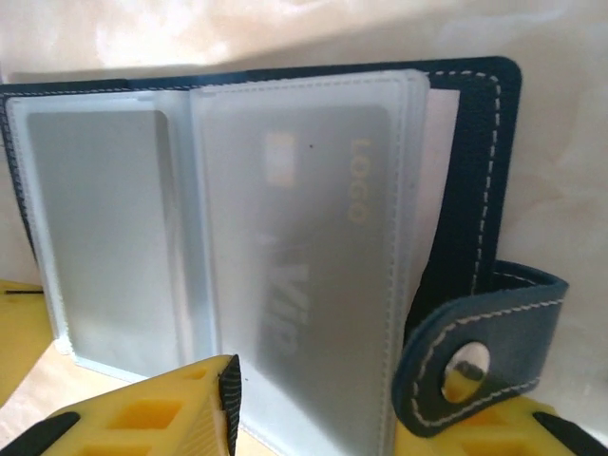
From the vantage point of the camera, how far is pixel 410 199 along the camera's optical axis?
74mm

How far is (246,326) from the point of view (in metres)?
0.11

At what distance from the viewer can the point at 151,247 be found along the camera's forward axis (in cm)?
11.8

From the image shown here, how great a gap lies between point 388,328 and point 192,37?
90 millimetres

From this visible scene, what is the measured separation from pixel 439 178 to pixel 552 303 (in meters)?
0.03

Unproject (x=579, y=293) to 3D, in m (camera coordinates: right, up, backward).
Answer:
(0.060, -0.013, -0.081)

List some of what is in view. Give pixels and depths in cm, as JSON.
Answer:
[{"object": "grey credit card", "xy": [314, 257], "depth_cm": 9.0}]

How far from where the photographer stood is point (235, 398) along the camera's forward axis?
9.2cm

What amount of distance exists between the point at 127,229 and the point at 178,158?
0.102ft

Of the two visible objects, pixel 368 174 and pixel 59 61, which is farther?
pixel 59 61

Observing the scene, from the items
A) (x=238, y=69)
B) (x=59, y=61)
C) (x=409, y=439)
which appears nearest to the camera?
(x=409, y=439)

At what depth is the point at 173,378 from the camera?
76 mm

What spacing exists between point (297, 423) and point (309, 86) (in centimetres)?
8.7

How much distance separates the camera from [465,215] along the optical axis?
76 mm

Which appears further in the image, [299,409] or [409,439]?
[299,409]

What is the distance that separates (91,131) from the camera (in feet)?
0.37

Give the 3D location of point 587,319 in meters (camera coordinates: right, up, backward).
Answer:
(0.063, -0.019, -0.082)

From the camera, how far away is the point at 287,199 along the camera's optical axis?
0.09 metres
